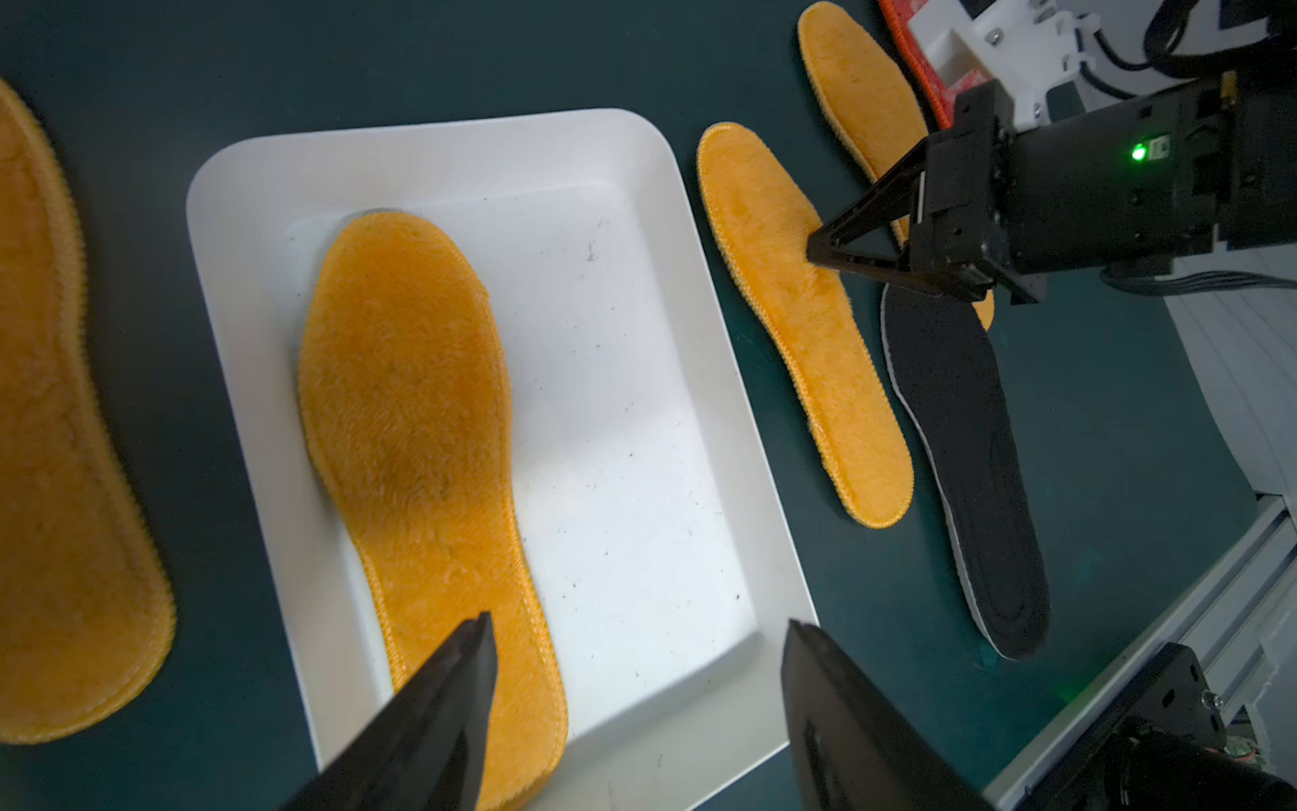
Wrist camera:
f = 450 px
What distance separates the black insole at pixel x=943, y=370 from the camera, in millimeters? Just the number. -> 288
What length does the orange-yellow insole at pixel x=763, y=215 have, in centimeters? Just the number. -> 23.5
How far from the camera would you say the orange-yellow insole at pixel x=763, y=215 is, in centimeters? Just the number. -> 26.1
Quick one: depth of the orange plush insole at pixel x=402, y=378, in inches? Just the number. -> 7.3
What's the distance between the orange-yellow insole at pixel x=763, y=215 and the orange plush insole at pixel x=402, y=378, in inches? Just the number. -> 8.0
